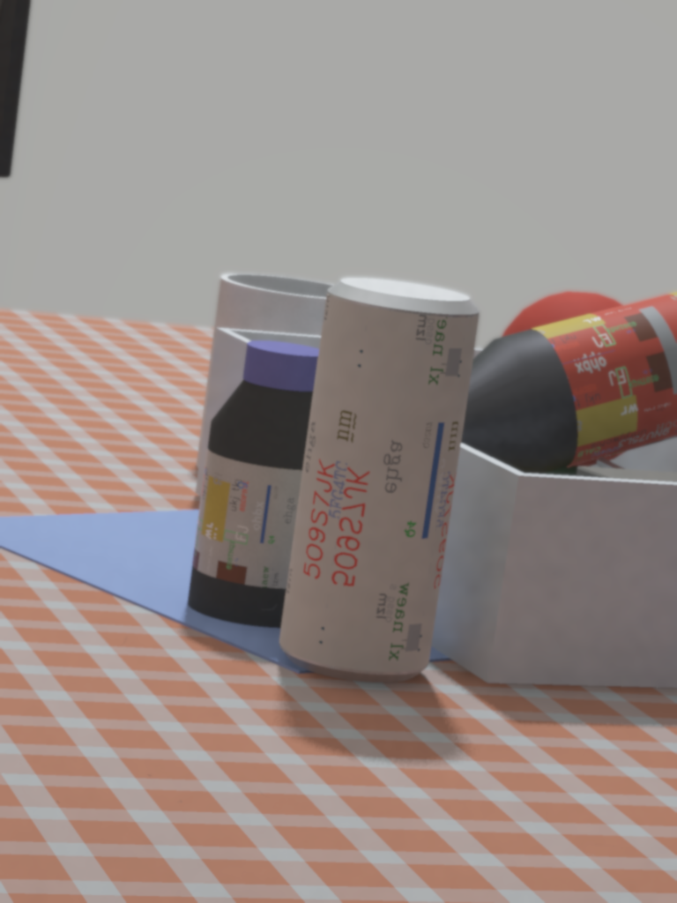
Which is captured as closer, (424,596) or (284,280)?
(424,596)

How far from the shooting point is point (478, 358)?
44.42 inches

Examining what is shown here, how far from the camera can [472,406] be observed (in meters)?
1.11

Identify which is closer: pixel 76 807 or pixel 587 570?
pixel 76 807

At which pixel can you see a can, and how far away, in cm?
[378, 479], 96.4 cm

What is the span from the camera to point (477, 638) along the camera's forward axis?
1012mm

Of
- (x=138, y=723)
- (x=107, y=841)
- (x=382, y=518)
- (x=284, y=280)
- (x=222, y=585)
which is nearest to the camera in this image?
(x=107, y=841)

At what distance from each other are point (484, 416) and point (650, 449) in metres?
0.20

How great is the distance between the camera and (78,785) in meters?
0.82

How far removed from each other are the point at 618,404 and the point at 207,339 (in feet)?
2.25

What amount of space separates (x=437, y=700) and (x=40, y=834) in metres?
0.23

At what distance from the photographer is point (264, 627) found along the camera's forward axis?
1.04 m

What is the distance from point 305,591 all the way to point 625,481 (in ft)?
0.40

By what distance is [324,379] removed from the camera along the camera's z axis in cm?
97.2

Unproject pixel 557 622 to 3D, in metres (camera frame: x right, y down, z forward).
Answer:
(0.078, 0.060, 1.009)

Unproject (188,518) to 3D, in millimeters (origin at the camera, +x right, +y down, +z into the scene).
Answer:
(-64, 29, 1213)

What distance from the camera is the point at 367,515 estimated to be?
96.6cm

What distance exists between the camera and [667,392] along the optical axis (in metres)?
1.13
